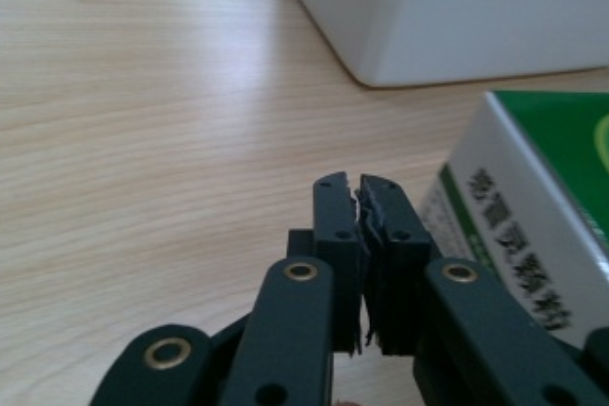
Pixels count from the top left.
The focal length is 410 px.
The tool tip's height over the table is 45 mm.
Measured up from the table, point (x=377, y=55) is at 27 mm.
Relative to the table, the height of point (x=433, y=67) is 19 mm.
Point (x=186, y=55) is 0 mm above the table.
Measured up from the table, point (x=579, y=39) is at 33 mm.
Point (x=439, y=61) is 23 mm above the table.
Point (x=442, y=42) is 34 mm above the table.
